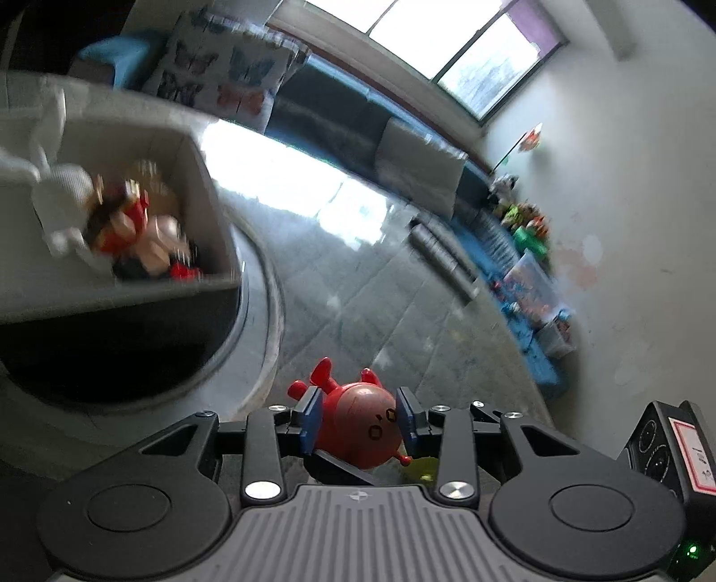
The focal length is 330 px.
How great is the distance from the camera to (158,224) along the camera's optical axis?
6.60 inches

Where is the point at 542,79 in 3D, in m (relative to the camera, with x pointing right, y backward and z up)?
(1.597, -2.047, 2.078)

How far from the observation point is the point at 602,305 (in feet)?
5.18

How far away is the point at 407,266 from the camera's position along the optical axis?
47.2 centimetres

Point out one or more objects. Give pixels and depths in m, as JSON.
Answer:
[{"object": "glossy grey marbled worktop", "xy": [340, 251], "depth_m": 0.390}, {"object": "pale grey open box", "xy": [197, 179], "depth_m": 0.220}]

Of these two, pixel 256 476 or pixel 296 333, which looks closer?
pixel 256 476

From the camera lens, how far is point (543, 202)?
2.00m

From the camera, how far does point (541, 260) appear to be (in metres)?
1.91

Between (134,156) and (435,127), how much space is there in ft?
7.97

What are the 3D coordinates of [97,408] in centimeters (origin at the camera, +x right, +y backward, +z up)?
(-15.0, -13.9, -5.3)

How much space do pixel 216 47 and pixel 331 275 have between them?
1382 mm

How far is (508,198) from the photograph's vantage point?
87.10 inches

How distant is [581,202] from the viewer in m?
1.76

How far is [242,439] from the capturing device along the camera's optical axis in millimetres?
89

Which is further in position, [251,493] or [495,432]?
[495,432]

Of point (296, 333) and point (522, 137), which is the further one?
point (522, 137)

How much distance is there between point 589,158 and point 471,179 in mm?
902

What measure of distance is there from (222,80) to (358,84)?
2.624ft
